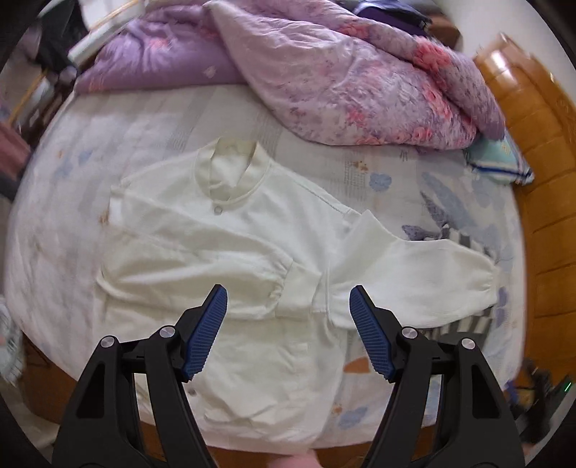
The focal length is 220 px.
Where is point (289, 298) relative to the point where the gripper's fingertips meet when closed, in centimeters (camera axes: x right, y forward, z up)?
(0.3, 23.2, -8.0)

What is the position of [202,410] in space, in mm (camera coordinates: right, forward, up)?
(-151, 271, -317)

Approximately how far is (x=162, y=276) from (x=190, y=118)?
15.05 inches

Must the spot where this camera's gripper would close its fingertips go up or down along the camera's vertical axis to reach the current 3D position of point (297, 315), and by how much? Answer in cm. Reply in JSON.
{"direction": "down", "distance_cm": 10.9}

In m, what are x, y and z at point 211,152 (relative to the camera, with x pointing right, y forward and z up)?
(-0.168, 0.441, 0.171)

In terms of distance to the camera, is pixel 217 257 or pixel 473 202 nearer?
pixel 217 257

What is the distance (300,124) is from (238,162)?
16.7cm

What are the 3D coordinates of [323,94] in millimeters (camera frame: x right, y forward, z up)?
(80, 433, 311)

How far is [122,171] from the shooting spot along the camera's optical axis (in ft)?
1.313

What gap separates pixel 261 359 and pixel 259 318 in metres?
0.074

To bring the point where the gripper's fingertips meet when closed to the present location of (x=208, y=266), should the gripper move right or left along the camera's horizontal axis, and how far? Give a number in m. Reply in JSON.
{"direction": "left", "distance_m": 0.139}

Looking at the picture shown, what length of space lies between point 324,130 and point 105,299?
1.935 ft

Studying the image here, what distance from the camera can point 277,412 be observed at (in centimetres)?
29.1

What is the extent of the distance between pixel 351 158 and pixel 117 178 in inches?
21.86

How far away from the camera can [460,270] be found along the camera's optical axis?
0.342 m

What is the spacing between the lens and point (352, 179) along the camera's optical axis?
467 mm

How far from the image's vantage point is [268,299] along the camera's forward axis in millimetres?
359

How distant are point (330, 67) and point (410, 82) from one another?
0.682 feet

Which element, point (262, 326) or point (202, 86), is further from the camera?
point (202, 86)

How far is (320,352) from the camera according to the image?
0.344 m

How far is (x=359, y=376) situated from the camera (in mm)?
342

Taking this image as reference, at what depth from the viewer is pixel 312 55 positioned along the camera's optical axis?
16.04 inches

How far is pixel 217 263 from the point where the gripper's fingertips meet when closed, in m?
0.267

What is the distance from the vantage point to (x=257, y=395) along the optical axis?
0.301 meters
